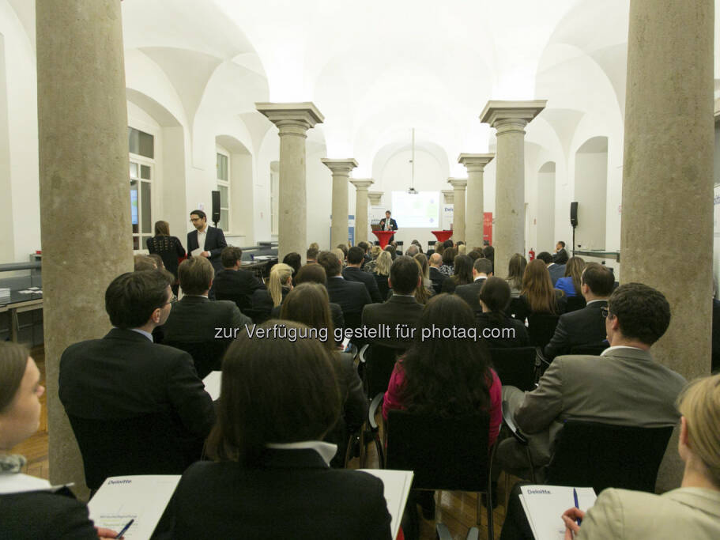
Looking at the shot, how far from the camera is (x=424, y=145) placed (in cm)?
2038

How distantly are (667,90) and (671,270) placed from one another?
894mm

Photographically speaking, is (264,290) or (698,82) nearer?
(698,82)

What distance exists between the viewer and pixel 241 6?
7.69m

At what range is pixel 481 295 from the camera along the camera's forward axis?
312 centimetres

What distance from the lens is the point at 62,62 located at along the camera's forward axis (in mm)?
2478

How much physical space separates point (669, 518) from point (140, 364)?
5.40 ft

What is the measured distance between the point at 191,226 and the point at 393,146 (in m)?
11.5

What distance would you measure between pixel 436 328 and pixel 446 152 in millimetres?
17403

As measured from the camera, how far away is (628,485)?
1.75 metres

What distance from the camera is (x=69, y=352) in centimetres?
189

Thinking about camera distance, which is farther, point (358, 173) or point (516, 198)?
point (358, 173)

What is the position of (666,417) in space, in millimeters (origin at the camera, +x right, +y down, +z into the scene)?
(1117, 535, 1768)

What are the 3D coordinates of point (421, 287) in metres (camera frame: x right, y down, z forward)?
(0.56, 0.16, 4.48)

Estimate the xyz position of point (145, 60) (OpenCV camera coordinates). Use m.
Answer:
(-3.88, -3.79, 9.04)

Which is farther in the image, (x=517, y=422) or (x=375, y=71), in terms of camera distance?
(x=375, y=71)

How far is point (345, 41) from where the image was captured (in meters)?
9.06

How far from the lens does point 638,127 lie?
2495mm

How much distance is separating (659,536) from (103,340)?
1841 mm

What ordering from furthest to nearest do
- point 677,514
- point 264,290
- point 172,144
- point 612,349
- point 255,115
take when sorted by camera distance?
point 255,115 > point 172,144 > point 264,290 > point 612,349 > point 677,514

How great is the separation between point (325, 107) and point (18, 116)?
22.1ft

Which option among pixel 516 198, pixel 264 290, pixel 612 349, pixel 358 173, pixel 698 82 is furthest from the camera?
pixel 358 173

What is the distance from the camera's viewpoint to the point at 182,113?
34.1 ft
